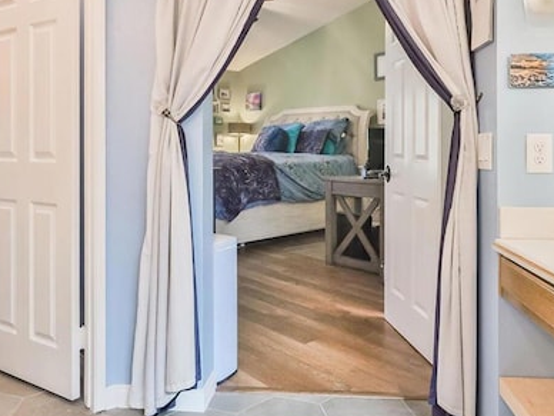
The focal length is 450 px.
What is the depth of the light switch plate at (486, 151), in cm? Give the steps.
Endpoints: (485, 132), (485, 170)
Actual size ≈ 13.3 cm
Size in pixels = 170 - 132 = 38 px
Distance from the camera = focal length · actual size / size in pixels = 450 · 13.3 / 38 = 157.5 cm
